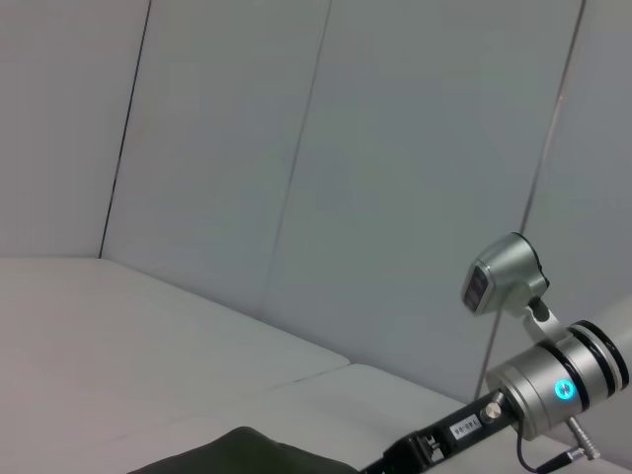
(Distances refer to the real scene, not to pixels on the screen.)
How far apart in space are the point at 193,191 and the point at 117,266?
8.56 inches

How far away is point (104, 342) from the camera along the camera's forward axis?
0.732 metres

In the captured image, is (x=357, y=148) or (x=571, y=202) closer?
(x=571, y=202)

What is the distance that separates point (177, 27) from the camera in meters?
1.128

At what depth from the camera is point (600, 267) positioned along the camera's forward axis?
0.770 meters

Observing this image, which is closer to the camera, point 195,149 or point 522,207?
point 522,207

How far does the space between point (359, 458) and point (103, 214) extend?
78.5 centimetres

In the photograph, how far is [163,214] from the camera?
1.128 meters

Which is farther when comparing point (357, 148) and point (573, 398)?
point (357, 148)

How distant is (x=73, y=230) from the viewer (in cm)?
112.4

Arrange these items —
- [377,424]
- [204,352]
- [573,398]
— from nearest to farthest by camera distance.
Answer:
[573,398] < [377,424] < [204,352]

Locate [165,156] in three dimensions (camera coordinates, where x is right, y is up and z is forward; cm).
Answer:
(-26.9, 15.8, 113.1)

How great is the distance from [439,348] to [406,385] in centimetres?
7.3

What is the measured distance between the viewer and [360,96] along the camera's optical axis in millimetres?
944

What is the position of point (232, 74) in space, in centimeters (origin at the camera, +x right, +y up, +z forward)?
(-13.5, 29.3, 106.4)

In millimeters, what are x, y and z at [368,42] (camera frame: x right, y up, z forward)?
(93, 308, 941)

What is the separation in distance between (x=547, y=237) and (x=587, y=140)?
13.4cm

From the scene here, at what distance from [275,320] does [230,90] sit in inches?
16.23

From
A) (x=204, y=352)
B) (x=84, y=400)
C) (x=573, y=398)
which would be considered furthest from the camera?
(x=204, y=352)

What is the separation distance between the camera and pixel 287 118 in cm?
100.6

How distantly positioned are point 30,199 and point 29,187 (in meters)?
0.023

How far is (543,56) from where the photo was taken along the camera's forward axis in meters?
0.816

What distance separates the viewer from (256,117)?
1.037 m
